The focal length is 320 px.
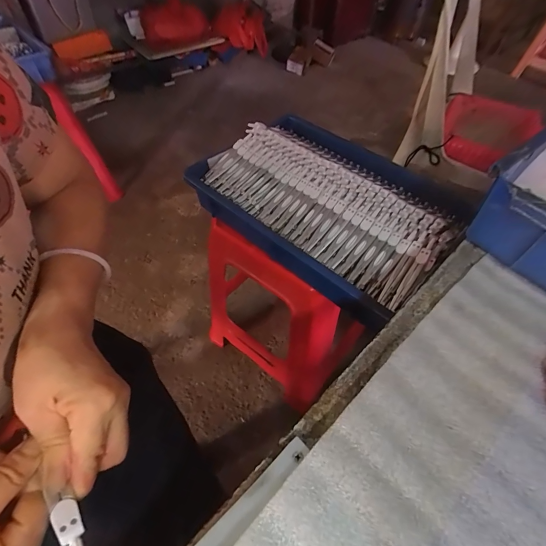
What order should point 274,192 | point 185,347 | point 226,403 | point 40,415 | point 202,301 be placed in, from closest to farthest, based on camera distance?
point 40,415
point 274,192
point 226,403
point 185,347
point 202,301

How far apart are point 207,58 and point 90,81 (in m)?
0.756

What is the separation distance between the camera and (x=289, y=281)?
52.6cm

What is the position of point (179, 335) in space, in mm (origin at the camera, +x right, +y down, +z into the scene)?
(-290, 192, 980)

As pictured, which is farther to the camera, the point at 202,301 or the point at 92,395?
the point at 202,301

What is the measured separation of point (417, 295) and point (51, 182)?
35.8cm

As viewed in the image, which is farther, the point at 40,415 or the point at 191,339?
the point at 191,339

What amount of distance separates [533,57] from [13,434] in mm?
2839

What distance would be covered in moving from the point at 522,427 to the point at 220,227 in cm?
48.9

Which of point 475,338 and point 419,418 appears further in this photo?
point 475,338

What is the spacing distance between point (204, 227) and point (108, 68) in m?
1.408

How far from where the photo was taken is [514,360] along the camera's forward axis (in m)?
0.250

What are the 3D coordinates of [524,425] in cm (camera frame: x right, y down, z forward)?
(17.5, 10.6, 22.0)

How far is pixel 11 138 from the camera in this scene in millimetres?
243

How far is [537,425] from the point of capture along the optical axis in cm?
22.0

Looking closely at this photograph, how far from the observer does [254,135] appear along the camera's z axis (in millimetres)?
598

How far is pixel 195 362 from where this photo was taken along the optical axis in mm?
920

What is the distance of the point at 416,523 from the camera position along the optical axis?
0.185 metres

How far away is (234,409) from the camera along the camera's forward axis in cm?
85.1

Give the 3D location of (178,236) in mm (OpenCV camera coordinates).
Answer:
(-372, -144, 1247)

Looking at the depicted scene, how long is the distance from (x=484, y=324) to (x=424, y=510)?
0.498ft

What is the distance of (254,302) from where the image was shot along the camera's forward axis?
105.4cm

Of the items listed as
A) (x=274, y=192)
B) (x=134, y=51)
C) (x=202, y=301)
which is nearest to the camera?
(x=274, y=192)
